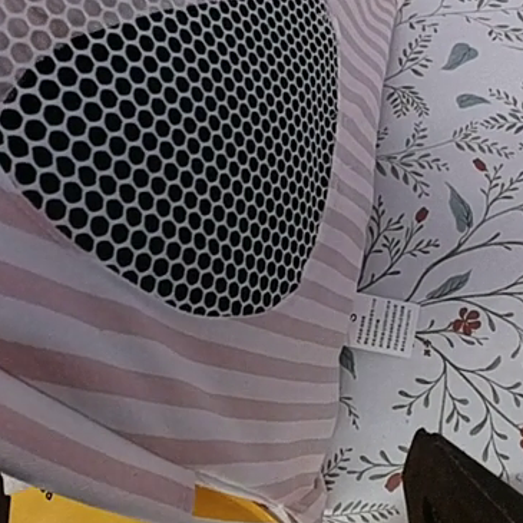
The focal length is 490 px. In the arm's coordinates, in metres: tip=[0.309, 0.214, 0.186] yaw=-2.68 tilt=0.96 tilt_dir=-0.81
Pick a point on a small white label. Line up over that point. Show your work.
Small white label: pixel (384, 325)
Spot straight below the gripper: (335, 451)
Gap right in the image ≈ 0.034 m
Gap up in the image ≈ 0.066 m
Image right, in the arm's axes = (cos(yaw), sin(yaw)) = (cos(-2.68), sin(-2.68)) = (-0.895, -0.445)
Image up, in the arm's axes = (-sin(yaw), cos(yaw)) = (0.445, -0.895)
Move = gap right × image right + gap up × image up = 0.034 × (-0.895, -0.445) + 0.066 × (0.445, -0.895) = (-0.001, -0.074) m
Goal = tip + move = (0.309, 0.214) + (-0.001, -0.074) = (0.308, 0.140) m
Length of the move = √((-0.001)² + (-0.074)²) = 0.074 m
Lined up before moving (within 0.02 m)? 0.074 ≥ 0.02, so no
